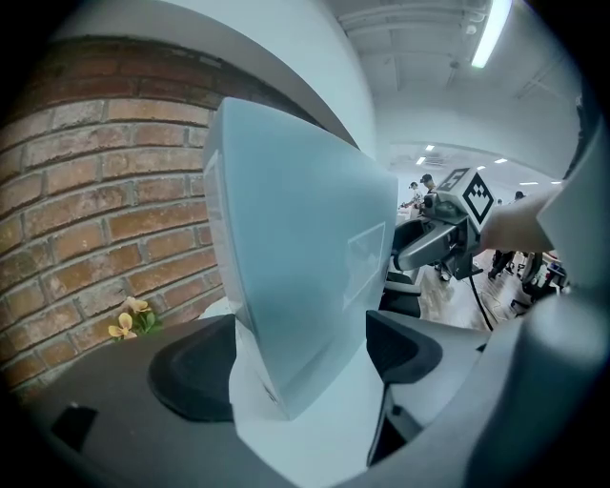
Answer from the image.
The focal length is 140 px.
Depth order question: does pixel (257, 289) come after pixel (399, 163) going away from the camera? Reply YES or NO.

NO.

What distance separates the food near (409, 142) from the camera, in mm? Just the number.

Not in the image.

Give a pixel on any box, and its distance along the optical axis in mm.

(295, 257), 62 millimeters

